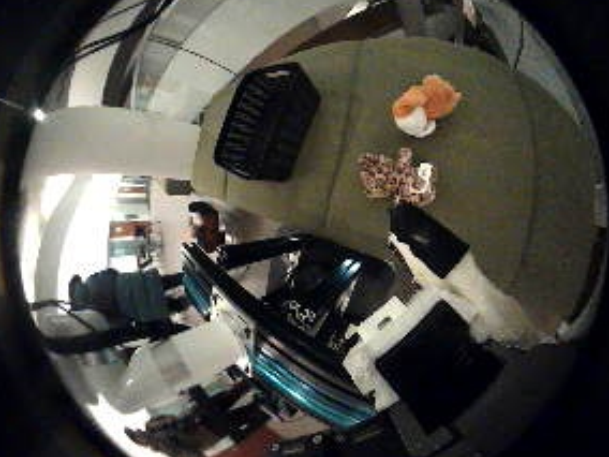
closer to viewer the surface at column 286, row 346 vs the spotted plush @ column 397, row 177 = The surface at column 286, row 346
the orange plush @ column 423, row 104 camera depth = 0.213 m
nearer item, the surface at column 288, row 179 vs the surface at column 455, row 230 = The surface at column 455, row 230
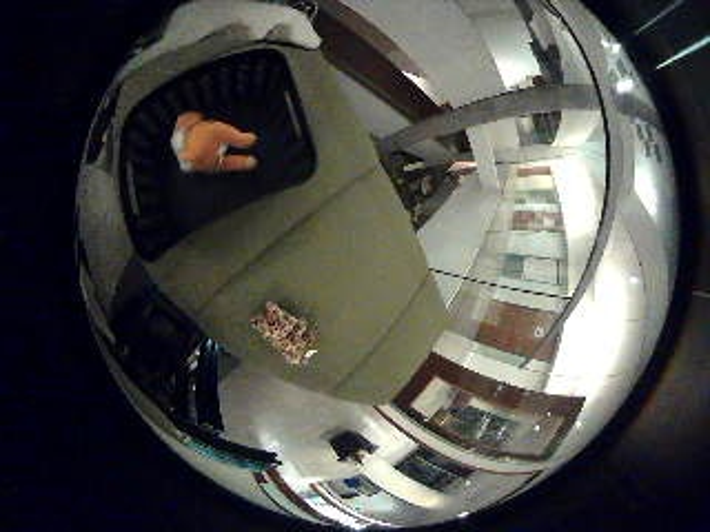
closer to viewer the small patterned toy @ column 285, row 331 vs the olive-green table @ column 331, row 278 = The small patterned toy
the surface at column 453, row 311 camera depth = 2.026 m
nearer item, the surface at column 353, row 238 vs the surface at column 236, row 162 = The surface at column 236, row 162
